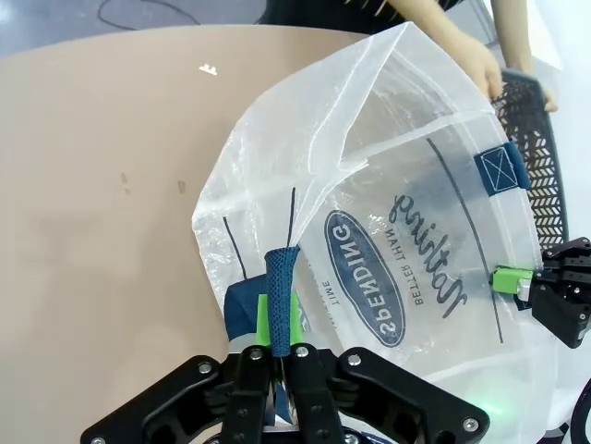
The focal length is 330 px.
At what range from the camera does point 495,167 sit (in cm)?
22.1

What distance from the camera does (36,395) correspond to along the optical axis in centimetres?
24.6

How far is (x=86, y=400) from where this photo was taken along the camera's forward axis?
0.886ft

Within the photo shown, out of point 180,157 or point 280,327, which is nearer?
point 280,327

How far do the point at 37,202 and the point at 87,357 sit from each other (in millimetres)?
163

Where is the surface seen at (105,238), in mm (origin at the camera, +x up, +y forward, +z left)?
(-9, 295, 179)

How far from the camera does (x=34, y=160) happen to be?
0.872ft

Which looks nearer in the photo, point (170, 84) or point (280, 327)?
point (280, 327)

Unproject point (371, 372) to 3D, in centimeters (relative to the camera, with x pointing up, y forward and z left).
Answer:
(-4.5, 9.7, -2.6)

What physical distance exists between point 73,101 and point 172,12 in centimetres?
125.5

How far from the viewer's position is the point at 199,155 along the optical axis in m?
0.339

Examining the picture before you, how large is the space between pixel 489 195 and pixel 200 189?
10.77 inches

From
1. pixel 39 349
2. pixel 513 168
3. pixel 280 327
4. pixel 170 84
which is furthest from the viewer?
pixel 170 84

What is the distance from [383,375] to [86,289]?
0.970 feet

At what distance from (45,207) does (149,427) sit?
28.9cm

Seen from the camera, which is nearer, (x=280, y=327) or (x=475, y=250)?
(x=280, y=327)

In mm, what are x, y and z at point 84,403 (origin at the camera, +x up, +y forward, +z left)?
(-181, 269, 211)

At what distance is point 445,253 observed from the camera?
28.3cm

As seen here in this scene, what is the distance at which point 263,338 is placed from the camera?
0.121 meters

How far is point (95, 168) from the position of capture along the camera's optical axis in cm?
29.4

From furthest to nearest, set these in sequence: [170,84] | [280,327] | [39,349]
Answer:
[170,84], [39,349], [280,327]

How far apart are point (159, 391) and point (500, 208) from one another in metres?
0.264

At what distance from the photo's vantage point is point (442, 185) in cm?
26.0
